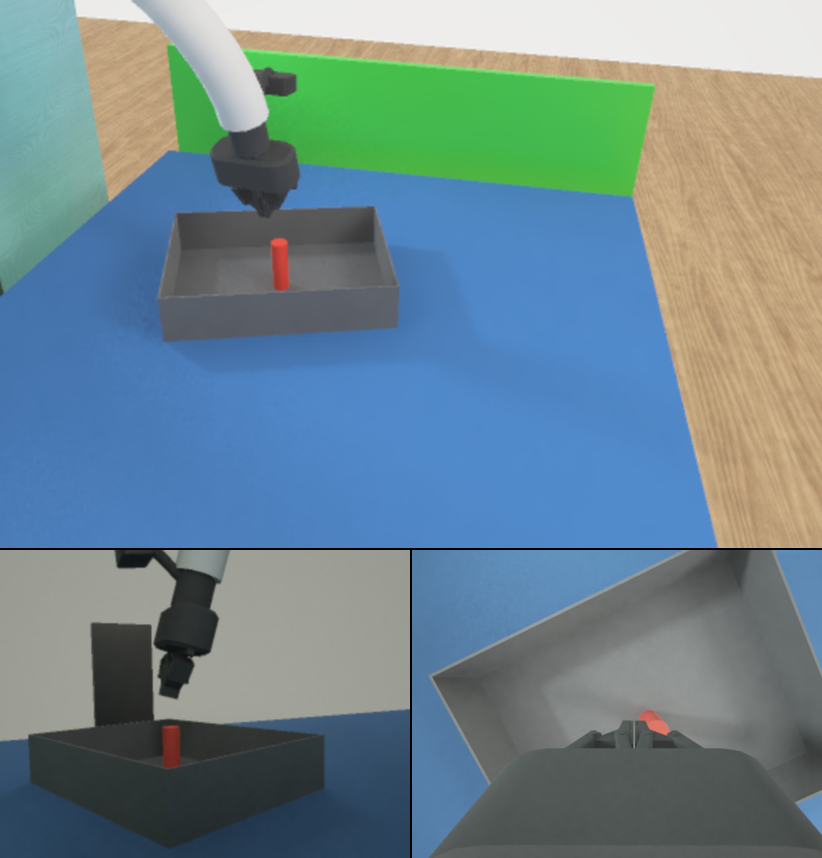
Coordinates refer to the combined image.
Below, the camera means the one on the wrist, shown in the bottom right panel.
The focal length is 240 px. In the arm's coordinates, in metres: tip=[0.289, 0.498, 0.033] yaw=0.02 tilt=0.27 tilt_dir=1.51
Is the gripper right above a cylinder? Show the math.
Cylinder: at (654, 722)
Going straight down, the gripper lands at: (631, 713)
Offset right in the image: about 0.017 m
Offset up in the image: about 0.002 m
Image right, in the arm's axes = (cos(yaw), sin(yaw)) = (cos(0.02), sin(0.02)) = (1.000, 0.020)
Image up, in the arm's axes = (-sin(yaw), cos(yaw)) = (-0.020, 1.000)
Move = offset right * image right + offset up * image up = 0.017 * (1.000, 0.020) + 0.002 * (-0.020, 1.000) = (0.017, 0.002) m
Target = tip + move = (0.289, 0.498) + (0.017, 0.002) = (0.306, 0.500) m
Length of the move = sqrt(0.017^2 + 0.002^2) = 0.017 m
Lined up (within 0.02 m)? 0.017 < 0.02, so yes
